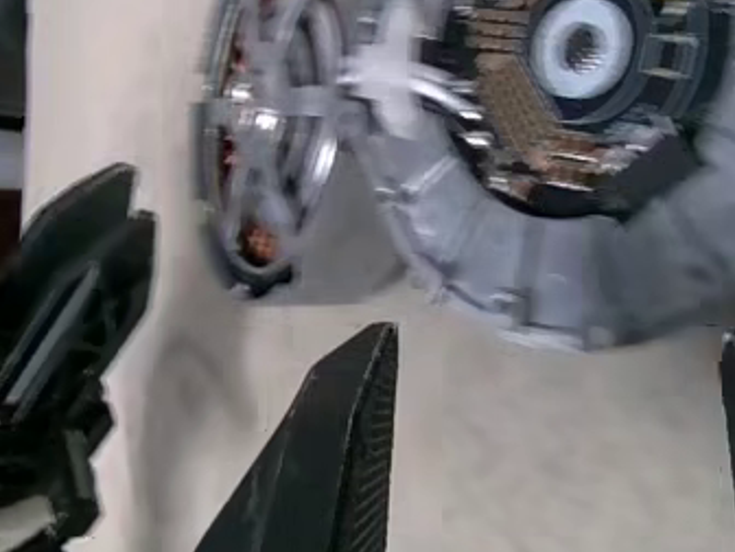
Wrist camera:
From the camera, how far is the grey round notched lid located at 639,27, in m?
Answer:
Approximately 0.111 metres.
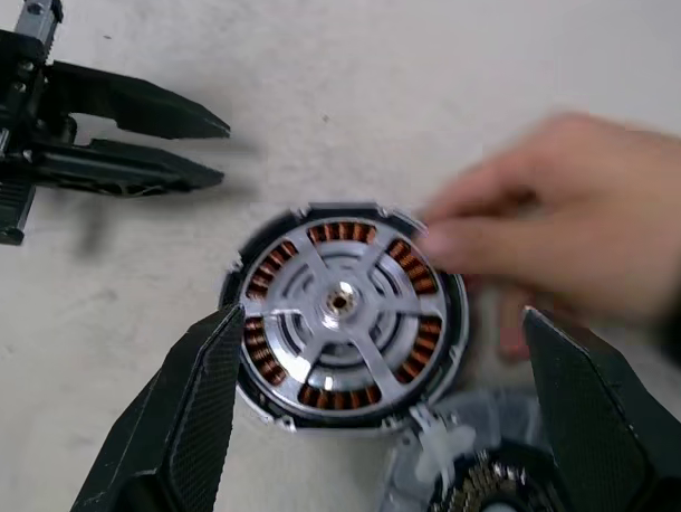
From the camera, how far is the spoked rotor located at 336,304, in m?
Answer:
Approximately 0.161 metres.
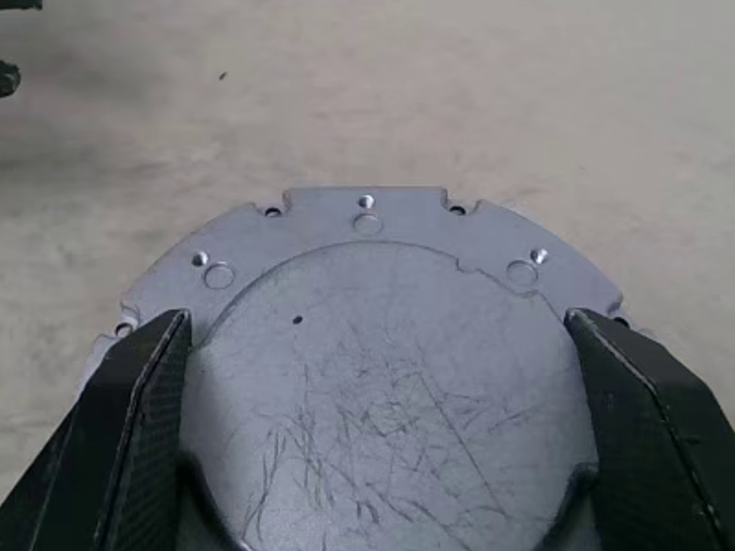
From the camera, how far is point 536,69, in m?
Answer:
Approximately 0.180 metres.
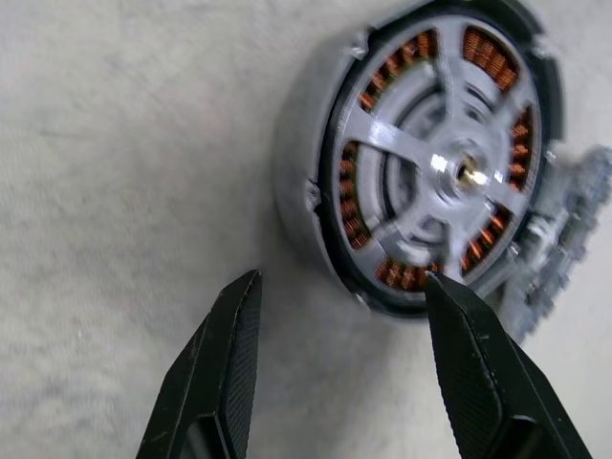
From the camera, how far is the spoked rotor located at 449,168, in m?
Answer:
Approximately 0.100 metres.
